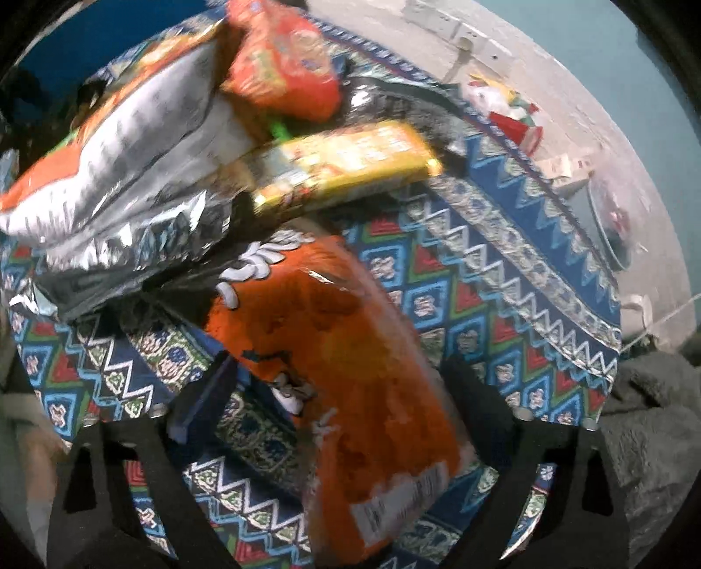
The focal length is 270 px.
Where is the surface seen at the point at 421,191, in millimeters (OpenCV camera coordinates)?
(57, -64, 176)

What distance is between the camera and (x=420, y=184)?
0.580ft

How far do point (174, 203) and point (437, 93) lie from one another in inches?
7.23

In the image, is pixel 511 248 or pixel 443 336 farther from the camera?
pixel 511 248

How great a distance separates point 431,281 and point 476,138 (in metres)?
0.130

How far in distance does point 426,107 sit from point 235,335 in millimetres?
177

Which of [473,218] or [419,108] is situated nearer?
[419,108]

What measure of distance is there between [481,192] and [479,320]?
0.318 feet

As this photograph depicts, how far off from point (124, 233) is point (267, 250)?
54mm

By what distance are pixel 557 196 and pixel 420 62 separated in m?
0.729

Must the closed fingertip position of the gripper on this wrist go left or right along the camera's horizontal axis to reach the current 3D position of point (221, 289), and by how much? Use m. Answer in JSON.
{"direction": "left", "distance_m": 0.037}

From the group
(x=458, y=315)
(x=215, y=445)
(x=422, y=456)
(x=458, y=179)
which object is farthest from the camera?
(x=458, y=179)

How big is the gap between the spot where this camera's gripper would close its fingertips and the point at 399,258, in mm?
71

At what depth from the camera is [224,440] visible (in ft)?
0.372

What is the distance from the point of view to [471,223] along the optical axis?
174 millimetres

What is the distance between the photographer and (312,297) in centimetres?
7.8

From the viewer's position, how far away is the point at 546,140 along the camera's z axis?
48.5 centimetres

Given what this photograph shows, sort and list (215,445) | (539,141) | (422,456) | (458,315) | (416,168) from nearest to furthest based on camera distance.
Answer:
(422,456)
(215,445)
(416,168)
(458,315)
(539,141)

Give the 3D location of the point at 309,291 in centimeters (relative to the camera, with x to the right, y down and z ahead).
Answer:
(-0.9, 0.2, 7.8)

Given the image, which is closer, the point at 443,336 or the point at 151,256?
the point at 151,256

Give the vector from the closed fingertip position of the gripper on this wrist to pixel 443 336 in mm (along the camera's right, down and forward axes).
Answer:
(61, -4, 23)

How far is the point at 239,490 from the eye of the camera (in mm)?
103

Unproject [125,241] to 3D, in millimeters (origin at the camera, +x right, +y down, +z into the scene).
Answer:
(-75, -15, 72)

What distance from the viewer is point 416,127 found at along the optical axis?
0.500ft

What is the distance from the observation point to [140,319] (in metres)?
0.119

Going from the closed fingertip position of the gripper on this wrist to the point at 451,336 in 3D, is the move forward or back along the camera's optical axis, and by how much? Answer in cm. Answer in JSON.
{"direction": "forward", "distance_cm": 2.4}

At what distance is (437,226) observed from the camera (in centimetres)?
17.1
